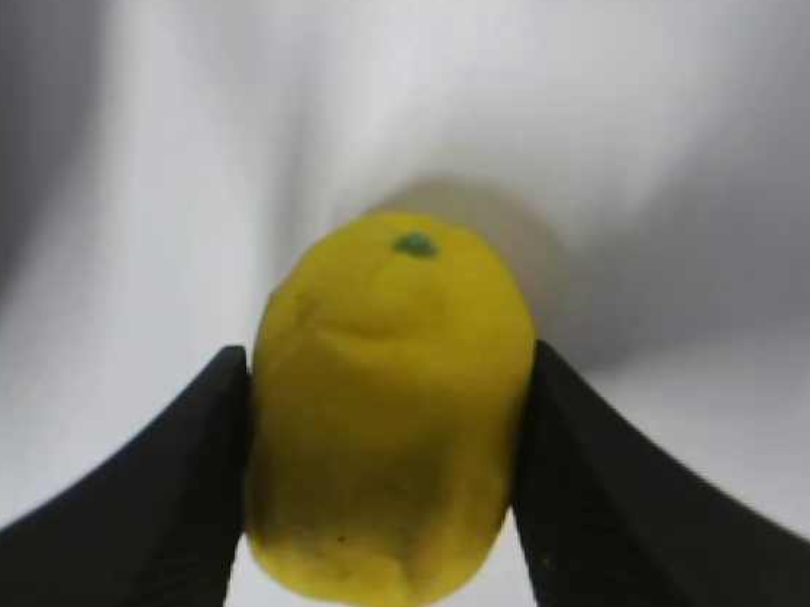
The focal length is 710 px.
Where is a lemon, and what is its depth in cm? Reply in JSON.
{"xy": [394, 348], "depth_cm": 9.7}
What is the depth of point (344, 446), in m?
0.097
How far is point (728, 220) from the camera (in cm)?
10.9
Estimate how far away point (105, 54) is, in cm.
14.0
